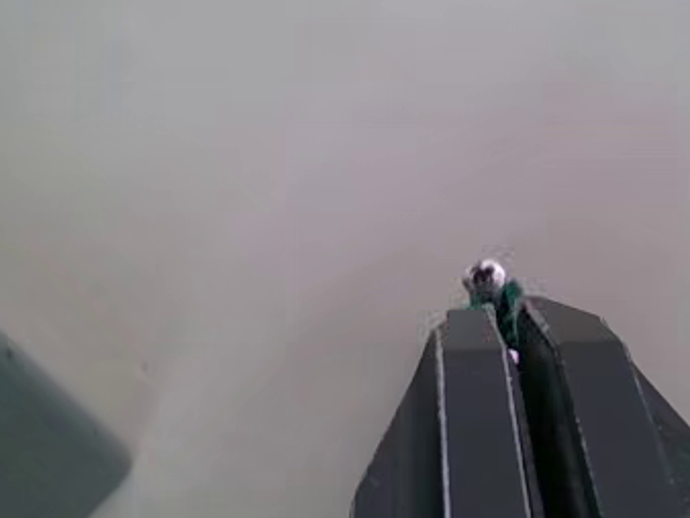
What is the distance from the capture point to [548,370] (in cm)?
7.4

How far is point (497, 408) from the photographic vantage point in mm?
69

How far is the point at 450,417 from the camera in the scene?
2.67 inches

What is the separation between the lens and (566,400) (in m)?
0.068

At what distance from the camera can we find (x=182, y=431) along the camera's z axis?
12.4 cm

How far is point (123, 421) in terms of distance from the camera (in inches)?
4.97

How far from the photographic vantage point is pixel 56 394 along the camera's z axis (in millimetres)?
107

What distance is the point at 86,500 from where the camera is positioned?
0.383ft

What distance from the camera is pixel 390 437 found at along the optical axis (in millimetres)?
70
